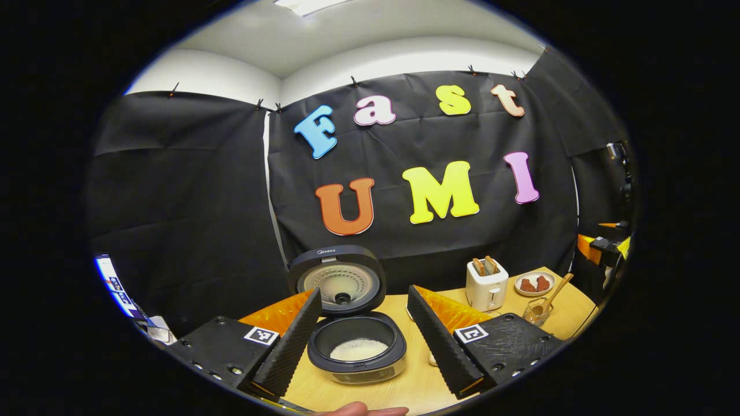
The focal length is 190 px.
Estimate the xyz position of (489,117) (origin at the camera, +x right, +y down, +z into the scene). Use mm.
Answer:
(635, -536, 696)

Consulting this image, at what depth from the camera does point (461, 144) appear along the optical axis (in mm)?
779

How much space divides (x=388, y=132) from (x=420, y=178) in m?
0.33

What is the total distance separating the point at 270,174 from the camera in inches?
40.68

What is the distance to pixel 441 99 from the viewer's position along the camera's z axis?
31.03 inches

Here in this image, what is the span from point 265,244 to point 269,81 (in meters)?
1.69

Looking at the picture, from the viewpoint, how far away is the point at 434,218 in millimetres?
832

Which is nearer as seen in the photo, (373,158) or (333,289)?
(333,289)

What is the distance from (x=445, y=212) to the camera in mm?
812

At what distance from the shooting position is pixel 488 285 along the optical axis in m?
0.41

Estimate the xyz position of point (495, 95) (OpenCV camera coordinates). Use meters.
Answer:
(0.714, -0.714, 0.652)

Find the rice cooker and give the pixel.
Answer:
(357,349)

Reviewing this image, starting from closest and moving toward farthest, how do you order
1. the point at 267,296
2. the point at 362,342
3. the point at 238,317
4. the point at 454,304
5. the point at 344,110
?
the point at 454,304
the point at 362,342
the point at 238,317
the point at 267,296
the point at 344,110

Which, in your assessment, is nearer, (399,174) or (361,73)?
(399,174)

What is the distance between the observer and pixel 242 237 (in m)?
0.79

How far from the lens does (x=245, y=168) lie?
0.86m

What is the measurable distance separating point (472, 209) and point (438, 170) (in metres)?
0.26

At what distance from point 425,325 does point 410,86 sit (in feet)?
3.90

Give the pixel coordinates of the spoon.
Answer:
(561, 284)
